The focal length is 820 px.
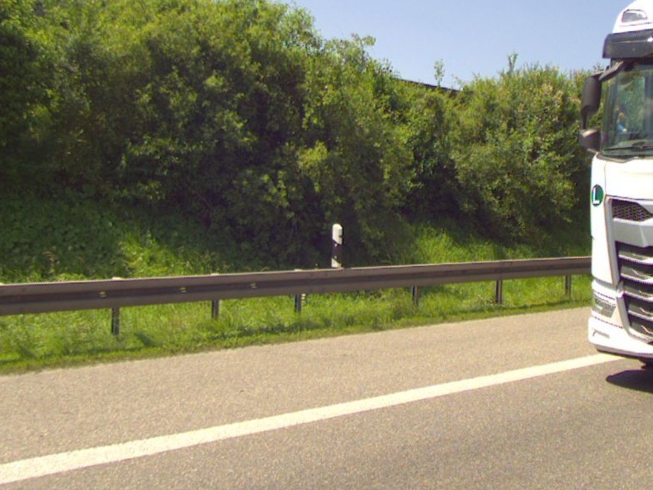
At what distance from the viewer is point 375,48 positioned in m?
15.5

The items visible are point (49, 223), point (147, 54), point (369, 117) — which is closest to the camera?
point (49, 223)

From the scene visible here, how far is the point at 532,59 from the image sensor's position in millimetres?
22681

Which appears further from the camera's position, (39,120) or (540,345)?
(39,120)

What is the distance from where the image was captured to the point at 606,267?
7527mm

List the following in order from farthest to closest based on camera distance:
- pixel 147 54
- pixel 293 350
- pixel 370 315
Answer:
1. pixel 147 54
2. pixel 370 315
3. pixel 293 350

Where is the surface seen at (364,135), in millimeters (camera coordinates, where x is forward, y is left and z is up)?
(15407, -716, 1976)

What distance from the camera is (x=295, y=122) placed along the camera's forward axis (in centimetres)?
1578

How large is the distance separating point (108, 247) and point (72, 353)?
180 inches

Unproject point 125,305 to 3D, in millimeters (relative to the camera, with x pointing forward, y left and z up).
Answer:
(9226, 2265, -649)

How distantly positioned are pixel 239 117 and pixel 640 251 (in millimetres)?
8774

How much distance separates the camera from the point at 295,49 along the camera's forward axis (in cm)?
1584

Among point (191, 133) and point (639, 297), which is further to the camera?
point (191, 133)

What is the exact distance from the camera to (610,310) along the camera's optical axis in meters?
7.55

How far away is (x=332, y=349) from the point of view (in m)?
8.88

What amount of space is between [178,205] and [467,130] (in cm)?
961

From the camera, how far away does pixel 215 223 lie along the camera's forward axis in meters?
14.1

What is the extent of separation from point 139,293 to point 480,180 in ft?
39.0

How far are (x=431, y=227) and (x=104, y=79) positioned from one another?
7806 mm

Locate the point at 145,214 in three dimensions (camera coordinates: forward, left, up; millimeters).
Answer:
(13631, 3023, 488)

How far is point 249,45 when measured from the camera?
14801 mm

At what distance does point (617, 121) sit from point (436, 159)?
1100 cm

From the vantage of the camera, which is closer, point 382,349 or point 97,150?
point 382,349
